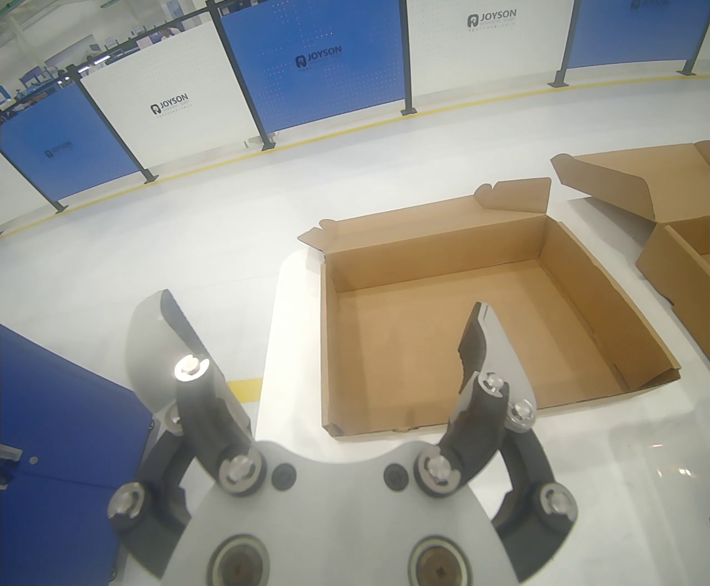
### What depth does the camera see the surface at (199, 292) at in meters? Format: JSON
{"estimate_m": 1.65}

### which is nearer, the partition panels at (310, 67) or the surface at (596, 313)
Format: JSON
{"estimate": "surface at (596, 313)"}

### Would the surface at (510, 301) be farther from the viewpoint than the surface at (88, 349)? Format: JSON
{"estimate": false}

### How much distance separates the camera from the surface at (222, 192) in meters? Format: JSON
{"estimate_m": 2.44}

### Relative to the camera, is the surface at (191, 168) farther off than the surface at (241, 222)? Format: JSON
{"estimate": true}

